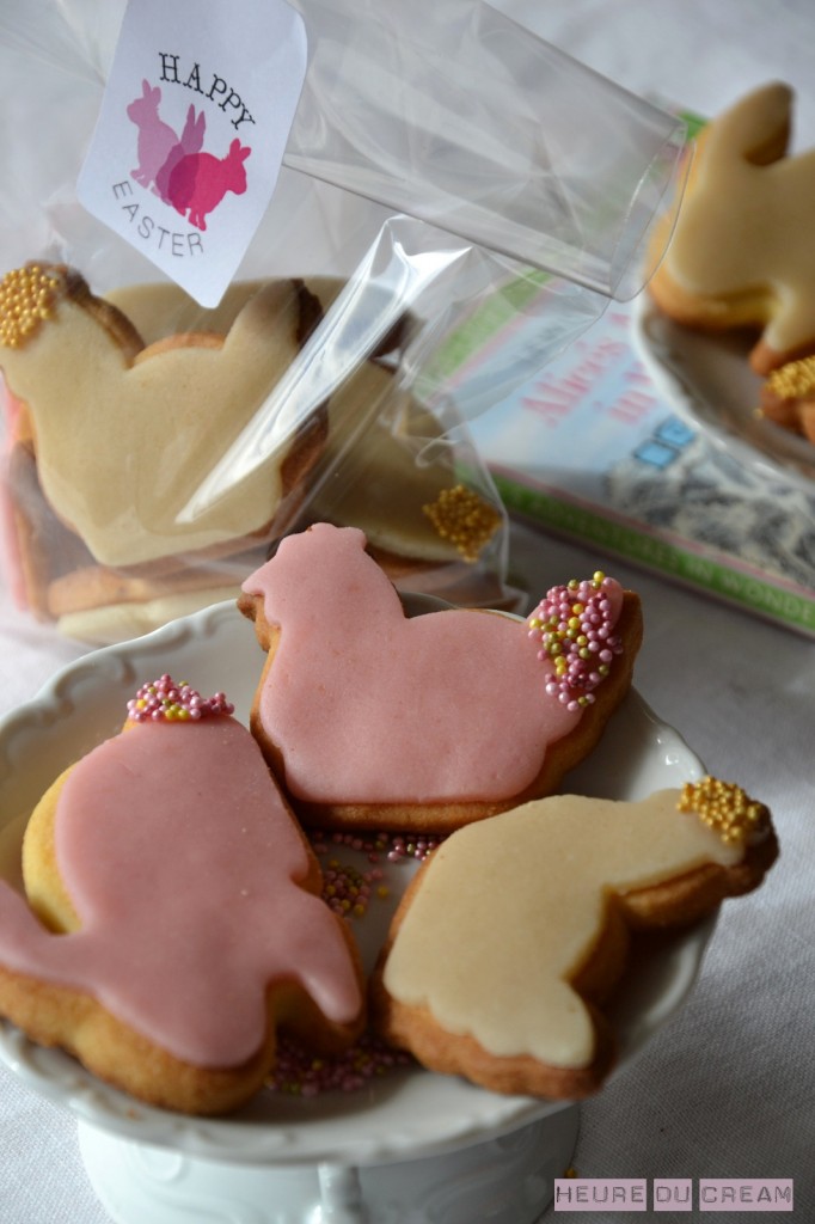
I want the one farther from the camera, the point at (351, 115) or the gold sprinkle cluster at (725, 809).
The farther one is the point at (351, 115).
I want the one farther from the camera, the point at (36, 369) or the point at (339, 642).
The farther one is the point at (36, 369).
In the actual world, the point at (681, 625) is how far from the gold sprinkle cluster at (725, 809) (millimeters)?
roughly 172 mm
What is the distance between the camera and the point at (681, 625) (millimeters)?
It's 538 mm away.
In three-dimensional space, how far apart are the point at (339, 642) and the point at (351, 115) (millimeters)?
Best guess: 146 mm.
